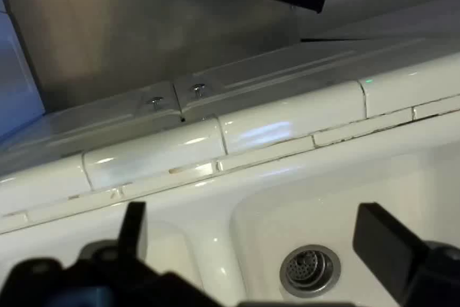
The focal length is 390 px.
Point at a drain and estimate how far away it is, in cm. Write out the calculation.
Position in the image: (312, 265)
Edges: (280, 271), (340, 271)
Apparent size = 340 - 280 = 60 px
Real size ≈ 11.3 cm
Depth = focal length × real size / apparent size = 390 × 11.3 / 60 = 73.5 cm
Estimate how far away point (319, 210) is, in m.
0.681
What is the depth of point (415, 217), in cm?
68.4
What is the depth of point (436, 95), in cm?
42.6
